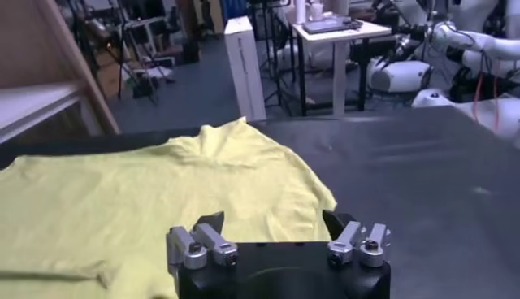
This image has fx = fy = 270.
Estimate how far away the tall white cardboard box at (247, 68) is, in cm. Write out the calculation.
True span ≈ 11.9 cm
Endpoints: (231, 72), (258, 67)
Span in pixels = sqrt((258 - 231)^2 + (72 - 67)^2) = 27 px
Depth = focal length * true span / span in pixels = 270 * 11.9 / 27 = 119.0 cm
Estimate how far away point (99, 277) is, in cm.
27.5
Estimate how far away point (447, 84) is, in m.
2.556
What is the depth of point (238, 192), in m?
0.358
